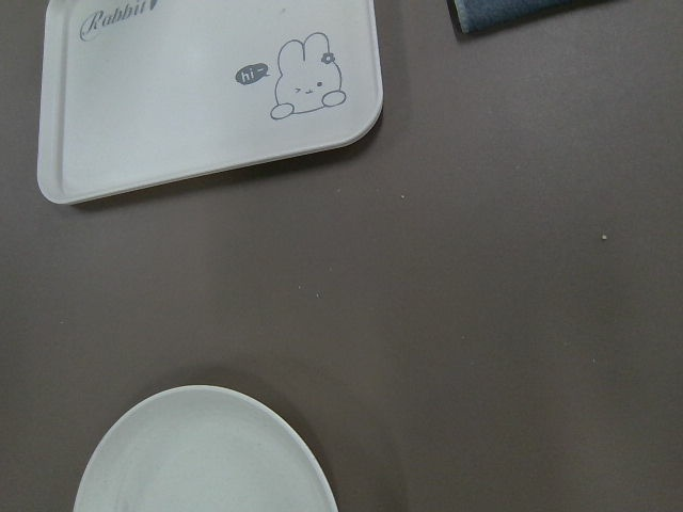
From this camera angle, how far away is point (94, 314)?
1.296ft

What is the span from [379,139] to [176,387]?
231 millimetres

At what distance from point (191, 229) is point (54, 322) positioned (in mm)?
145

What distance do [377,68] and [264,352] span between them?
0.21 meters

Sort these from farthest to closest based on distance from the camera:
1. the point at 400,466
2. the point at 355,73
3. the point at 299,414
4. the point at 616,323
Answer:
the point at 355,73, the point at 299,414, the point at 400,466, the point at 616,323

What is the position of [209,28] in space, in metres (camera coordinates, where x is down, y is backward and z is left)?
(-0.187, -0.406, 0.110)

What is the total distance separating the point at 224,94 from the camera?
0.39m

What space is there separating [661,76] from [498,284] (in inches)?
6.19

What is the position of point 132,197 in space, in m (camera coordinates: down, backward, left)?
(-0.046, -0.403, 0.172)

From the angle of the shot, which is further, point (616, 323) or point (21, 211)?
point (21, 211)

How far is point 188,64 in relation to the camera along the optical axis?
1.333ft

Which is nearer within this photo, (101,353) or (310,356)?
(310,356)

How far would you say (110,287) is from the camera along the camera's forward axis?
0.39 metres

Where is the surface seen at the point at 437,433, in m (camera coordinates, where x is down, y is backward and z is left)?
(0.109, -0.300, -0.057)

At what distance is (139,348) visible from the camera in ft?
1.24

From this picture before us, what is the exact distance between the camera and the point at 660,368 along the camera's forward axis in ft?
0.89

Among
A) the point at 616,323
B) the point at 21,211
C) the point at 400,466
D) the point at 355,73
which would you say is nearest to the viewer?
the point at 616,323

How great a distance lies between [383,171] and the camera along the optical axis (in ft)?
1.11

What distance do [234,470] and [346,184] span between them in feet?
0.69

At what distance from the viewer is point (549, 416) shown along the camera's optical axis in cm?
28.3

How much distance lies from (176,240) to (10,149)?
0.21 m

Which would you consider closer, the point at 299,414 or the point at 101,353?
the point at 299,414

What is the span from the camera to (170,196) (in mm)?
391
